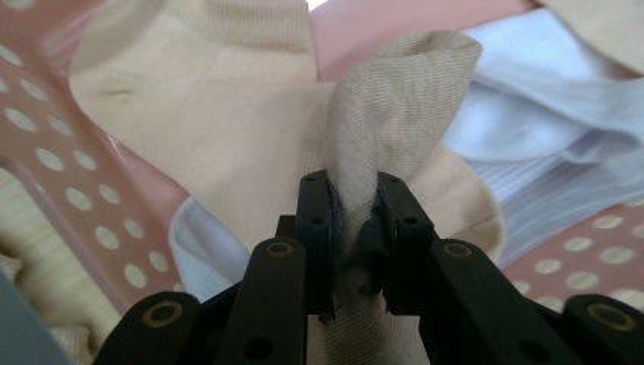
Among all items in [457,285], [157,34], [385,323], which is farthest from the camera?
[157,34]

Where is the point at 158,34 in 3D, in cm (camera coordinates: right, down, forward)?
(-6.7, -6.1, 13.4)

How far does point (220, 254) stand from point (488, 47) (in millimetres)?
139

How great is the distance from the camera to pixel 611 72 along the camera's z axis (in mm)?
140

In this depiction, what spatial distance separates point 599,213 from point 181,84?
7.21 inches

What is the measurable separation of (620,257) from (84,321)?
0.216 meters

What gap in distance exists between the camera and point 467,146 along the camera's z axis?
0.128 m

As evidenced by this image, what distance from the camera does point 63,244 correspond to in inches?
5.71

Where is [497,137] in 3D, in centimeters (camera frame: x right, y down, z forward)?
(6.7, -1.7, 12.6)

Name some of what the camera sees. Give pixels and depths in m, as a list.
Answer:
- beige sock [395, 99]: 0.093 m
- cream sock [189, 99]: 0.136 m

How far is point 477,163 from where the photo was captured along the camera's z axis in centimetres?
13.0

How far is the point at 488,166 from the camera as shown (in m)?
0.133

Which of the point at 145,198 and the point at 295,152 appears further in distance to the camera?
the point at 145,198

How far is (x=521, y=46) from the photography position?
14.1 cm

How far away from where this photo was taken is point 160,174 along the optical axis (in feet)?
0.461

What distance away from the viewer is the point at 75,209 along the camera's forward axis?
102mm

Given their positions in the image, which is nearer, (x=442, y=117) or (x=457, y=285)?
(x=457, y=285)
